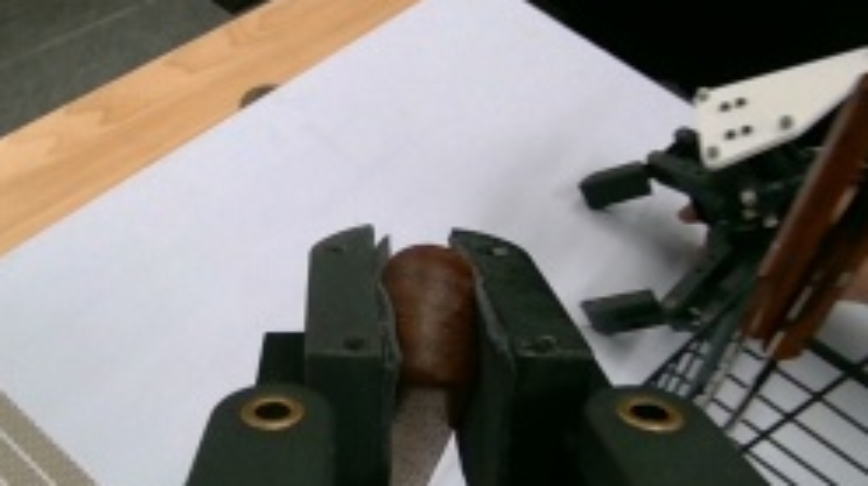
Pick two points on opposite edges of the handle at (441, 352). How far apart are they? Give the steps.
Real size: about 2.3 cm
Edge pixels: (423, 245), (453, 420)
Size in pixels = sqrt((453 - 423)^2 + (420 - 245)^2) = 178 px
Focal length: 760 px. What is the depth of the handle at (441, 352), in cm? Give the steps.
Distance = focal length * real size / size in pixels = 760 * 2.3 / 178 = 9.8 cm
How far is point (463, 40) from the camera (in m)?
0.561
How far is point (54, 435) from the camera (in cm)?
32.6
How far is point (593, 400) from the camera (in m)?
0.075
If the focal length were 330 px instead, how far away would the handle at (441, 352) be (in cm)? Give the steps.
Distance = focal length * real size / size in pixels = 330 * 2.3 / 178 = 4.3 cm
